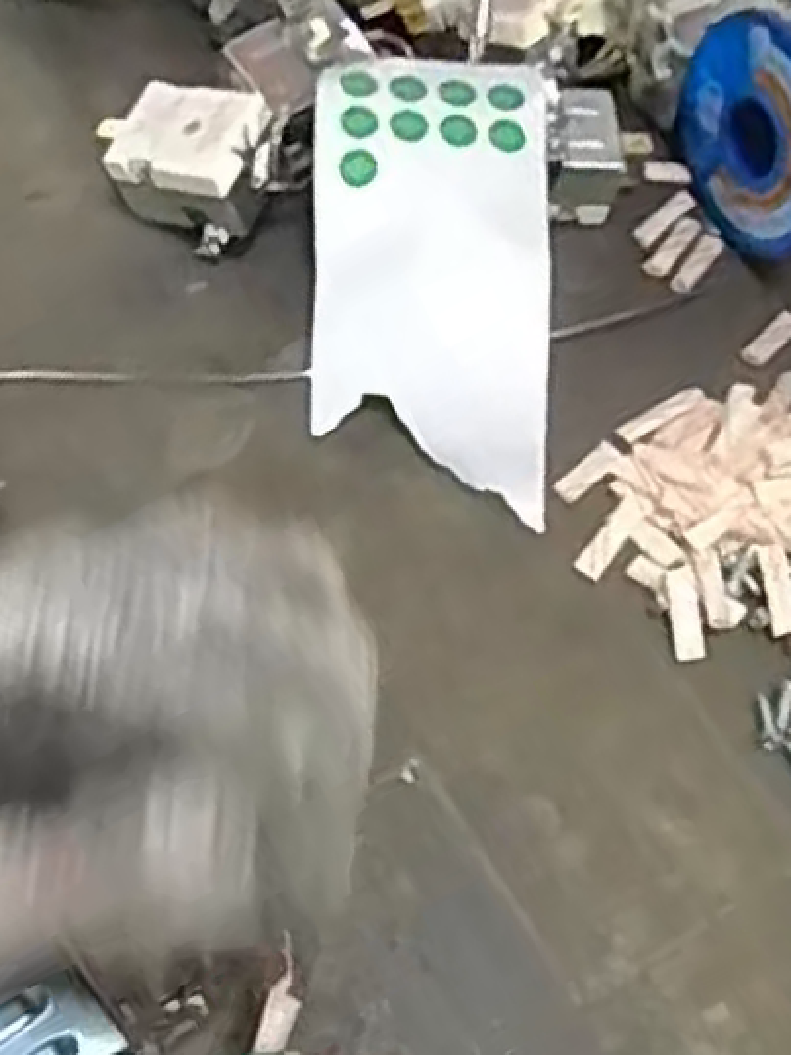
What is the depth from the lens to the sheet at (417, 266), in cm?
33.8
